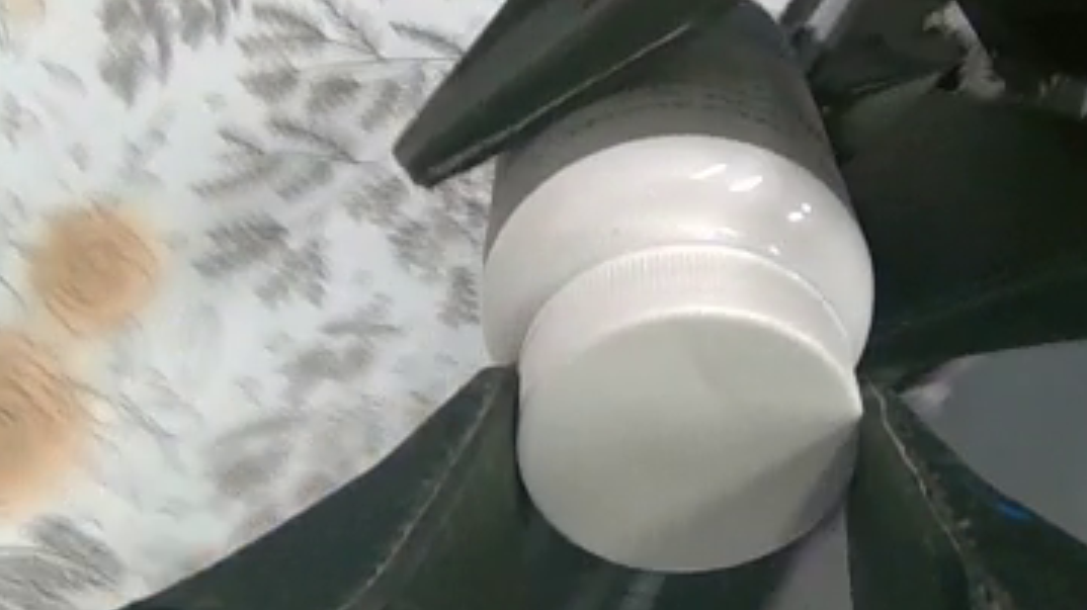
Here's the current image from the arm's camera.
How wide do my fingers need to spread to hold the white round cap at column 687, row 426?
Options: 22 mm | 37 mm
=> 37 mm
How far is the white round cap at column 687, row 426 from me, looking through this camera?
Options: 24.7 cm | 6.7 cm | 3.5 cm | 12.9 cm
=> 12.9 cm
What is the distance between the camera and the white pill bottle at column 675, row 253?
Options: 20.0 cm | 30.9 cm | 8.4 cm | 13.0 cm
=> 13.0 cm
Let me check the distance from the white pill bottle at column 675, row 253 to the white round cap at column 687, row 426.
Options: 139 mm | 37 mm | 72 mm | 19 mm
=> 19 mm
